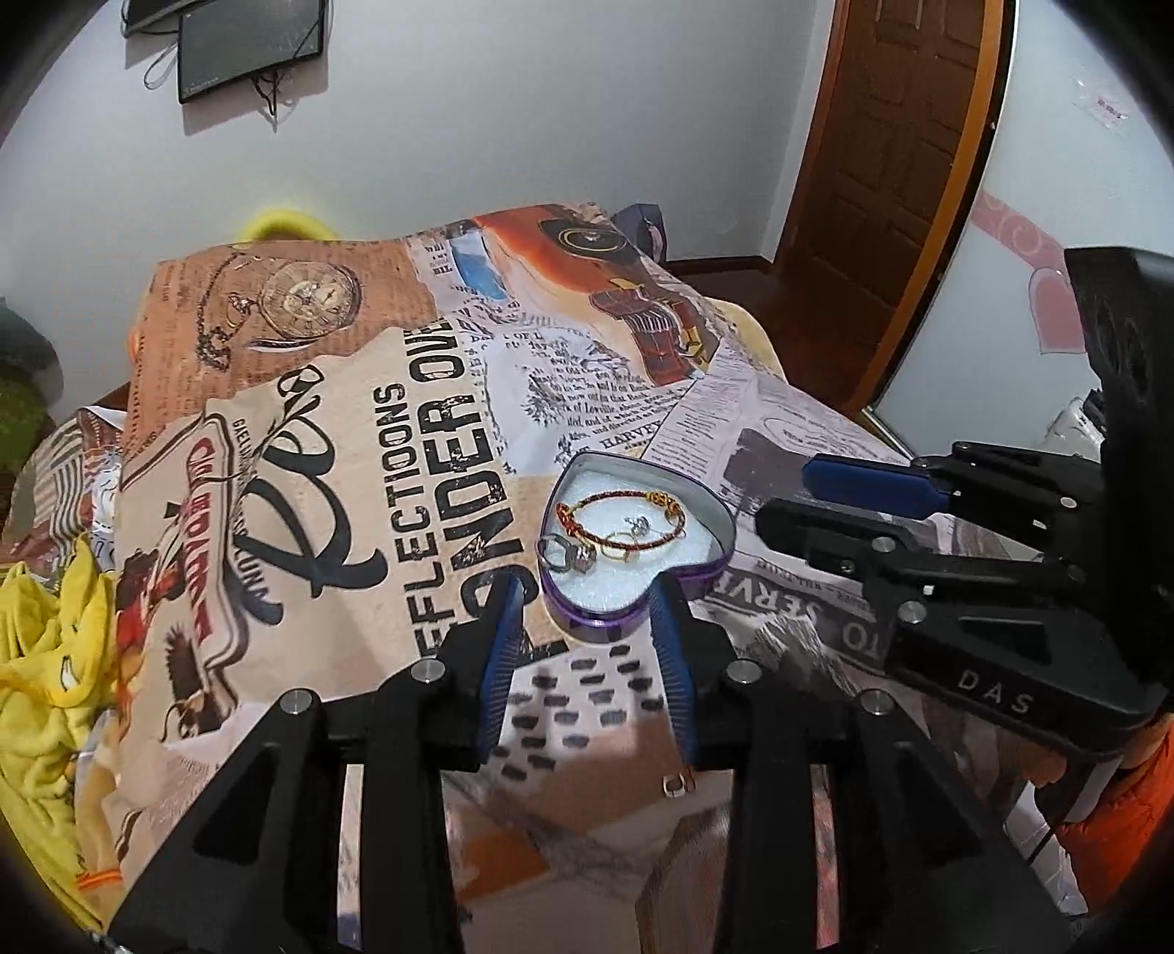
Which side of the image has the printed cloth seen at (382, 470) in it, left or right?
left
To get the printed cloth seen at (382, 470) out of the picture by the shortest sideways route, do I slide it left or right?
left
